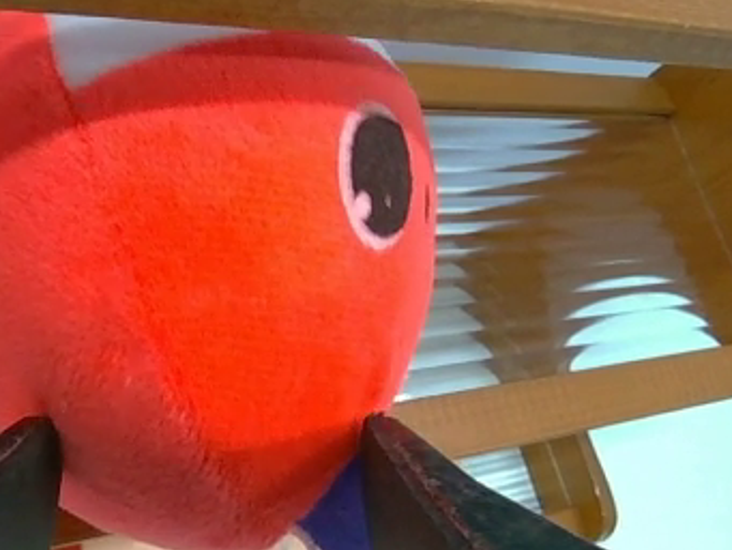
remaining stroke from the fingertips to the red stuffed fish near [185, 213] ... 8 millimetres.
